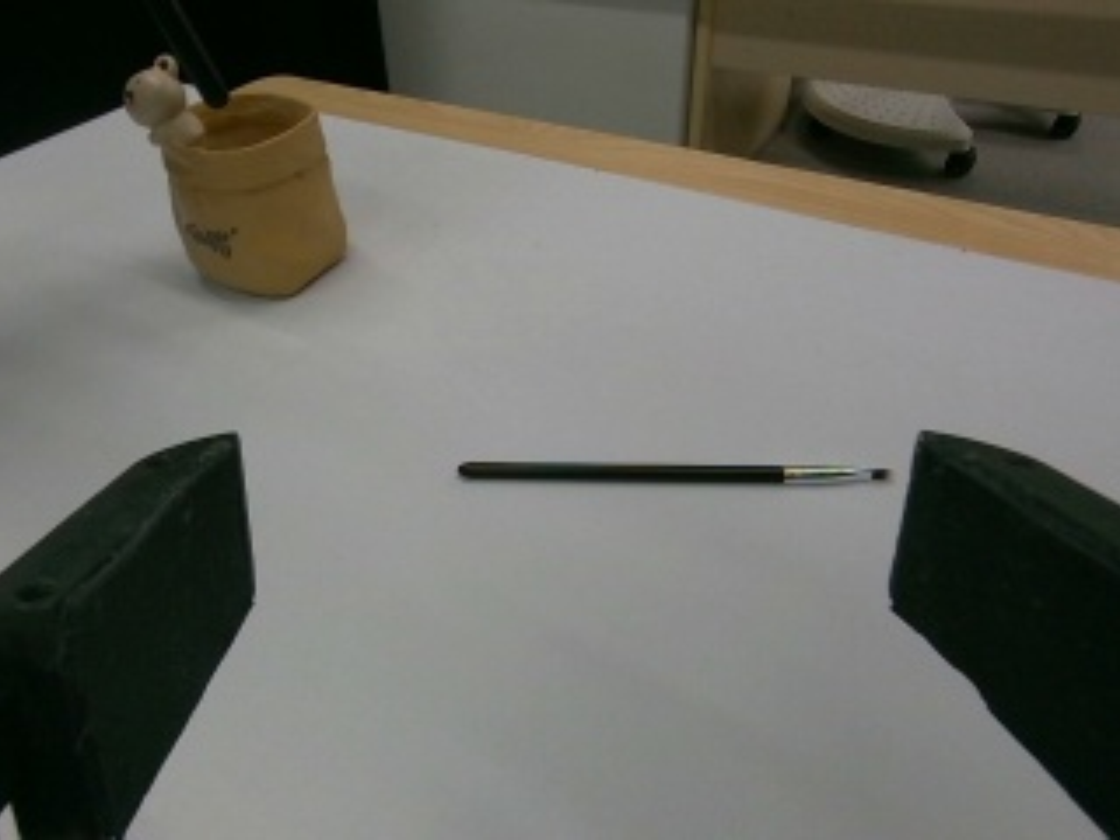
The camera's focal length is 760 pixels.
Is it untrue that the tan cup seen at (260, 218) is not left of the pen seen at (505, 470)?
yes
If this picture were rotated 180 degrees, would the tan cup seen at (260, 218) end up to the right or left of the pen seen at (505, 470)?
right
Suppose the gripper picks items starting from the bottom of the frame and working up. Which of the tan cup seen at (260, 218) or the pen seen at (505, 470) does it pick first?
the pen
